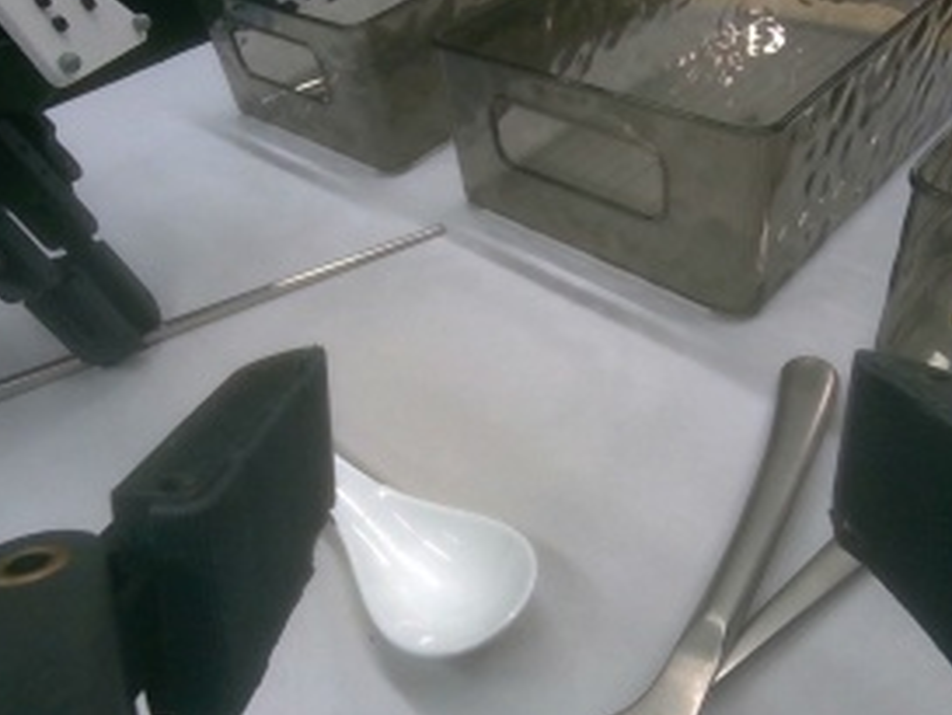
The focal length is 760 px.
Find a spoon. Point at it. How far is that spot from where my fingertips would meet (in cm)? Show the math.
Where the fingertips would meet: at (575, 386), depth ≈ 11.2 cm
Spoon: at (441, 559), depth ≈ 21.9 cm
Forward = object depth − fingertip depth = 21.9 − 11.2 = 10.7 cm
Right of the fingertips ≈ -3.0 cm
Down from the fingertips ≈ 5.6 cm
Total distance = √(forward² + right² + down²) = √(10.7² + (-3.0)² + 5.6²) = 12.4 cm
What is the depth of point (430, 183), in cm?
37.2
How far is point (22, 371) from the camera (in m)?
0.304
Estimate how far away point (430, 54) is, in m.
0.362
